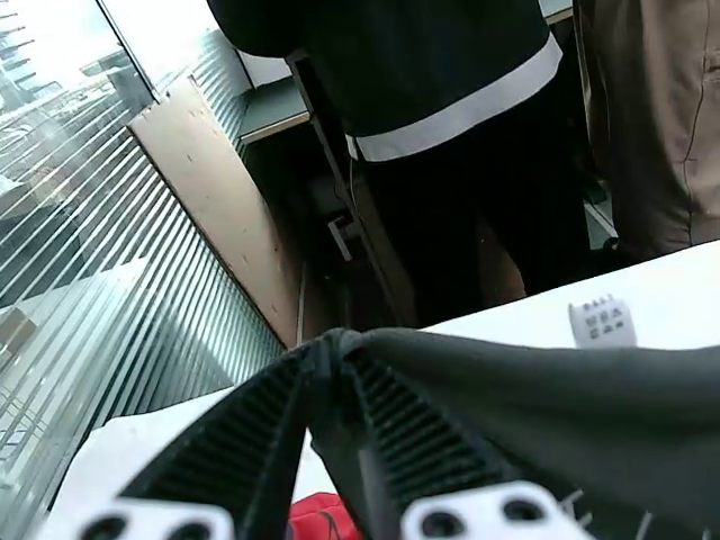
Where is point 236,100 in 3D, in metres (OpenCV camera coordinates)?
(-0.562, -0.766, 2.302)

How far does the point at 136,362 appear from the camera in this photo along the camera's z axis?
100.1 centimetres

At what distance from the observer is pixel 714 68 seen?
1.050m

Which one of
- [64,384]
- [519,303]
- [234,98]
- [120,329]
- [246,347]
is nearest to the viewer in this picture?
[519,303]

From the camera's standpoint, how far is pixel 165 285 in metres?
1.205

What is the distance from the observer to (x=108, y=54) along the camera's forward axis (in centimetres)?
138.1

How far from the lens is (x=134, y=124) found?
131.8cm

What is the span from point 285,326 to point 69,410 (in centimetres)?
96.9

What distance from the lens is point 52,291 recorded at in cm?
88.5

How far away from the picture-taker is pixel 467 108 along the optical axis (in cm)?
93.6

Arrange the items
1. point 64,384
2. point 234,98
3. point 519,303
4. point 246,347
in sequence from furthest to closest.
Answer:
point 234,98
point 246,347
point 64,384
point 519,303

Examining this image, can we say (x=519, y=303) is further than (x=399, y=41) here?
No

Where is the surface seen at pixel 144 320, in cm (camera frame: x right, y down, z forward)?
(-45.8, 10.5, 107.8)

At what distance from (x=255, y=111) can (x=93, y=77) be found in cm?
110.6

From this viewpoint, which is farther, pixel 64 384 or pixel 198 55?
pixel 198 55

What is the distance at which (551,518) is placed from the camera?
0.071 metres

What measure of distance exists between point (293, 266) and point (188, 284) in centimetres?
80.8

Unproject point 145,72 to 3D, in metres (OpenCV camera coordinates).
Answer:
(-0.644, -0.590, 1.525)

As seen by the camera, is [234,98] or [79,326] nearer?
[79,326]

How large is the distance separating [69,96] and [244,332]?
2.426 feet

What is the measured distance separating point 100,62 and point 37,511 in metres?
1.104

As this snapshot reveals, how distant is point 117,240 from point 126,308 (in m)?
0.164

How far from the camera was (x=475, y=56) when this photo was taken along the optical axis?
0.896m
